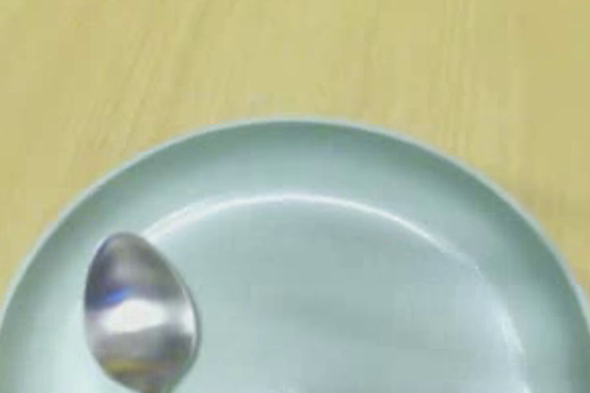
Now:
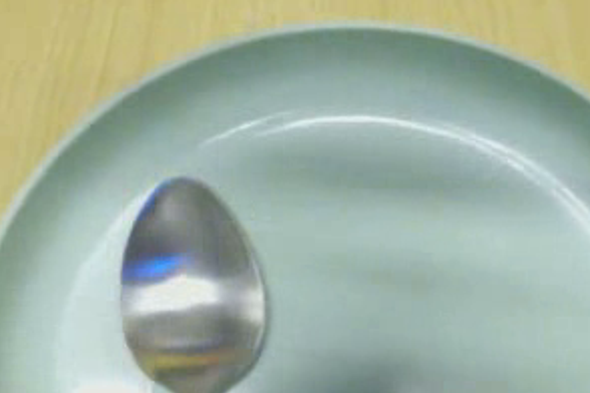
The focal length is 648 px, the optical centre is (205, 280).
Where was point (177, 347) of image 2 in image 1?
[133, 356]
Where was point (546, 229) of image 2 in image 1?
[458, 302]
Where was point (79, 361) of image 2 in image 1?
[73, 364]
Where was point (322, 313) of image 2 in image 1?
[260, 349]
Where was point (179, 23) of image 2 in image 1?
[195, 100]
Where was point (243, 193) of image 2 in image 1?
[217, 250]
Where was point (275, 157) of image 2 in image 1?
[247, 223]
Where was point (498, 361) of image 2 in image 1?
out of view
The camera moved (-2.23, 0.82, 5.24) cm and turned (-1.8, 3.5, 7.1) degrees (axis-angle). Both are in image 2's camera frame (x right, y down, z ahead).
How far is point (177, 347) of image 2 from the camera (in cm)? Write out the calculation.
Same point in image 1: (133, 356)
Lens distortion: too large to triangulate
Depth ≈ 15.8 cm
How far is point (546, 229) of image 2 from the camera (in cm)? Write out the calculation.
Same point in image 1: (458, 302)
Lens distortion: too large to triangulate
Depth ≈ 16.5 cm
